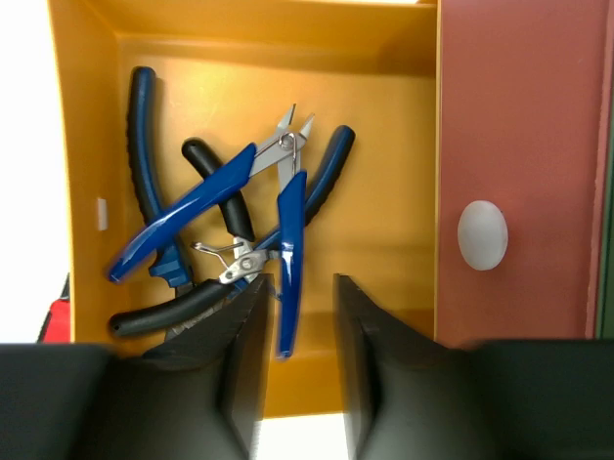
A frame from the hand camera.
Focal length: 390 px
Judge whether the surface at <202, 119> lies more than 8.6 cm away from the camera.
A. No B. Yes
B
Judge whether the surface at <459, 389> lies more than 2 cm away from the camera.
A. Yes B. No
A
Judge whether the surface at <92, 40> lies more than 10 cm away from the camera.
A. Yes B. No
A
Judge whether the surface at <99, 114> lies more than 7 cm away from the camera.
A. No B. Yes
B
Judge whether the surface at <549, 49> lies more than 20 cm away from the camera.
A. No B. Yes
A
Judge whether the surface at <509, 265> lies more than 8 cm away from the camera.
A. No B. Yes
B
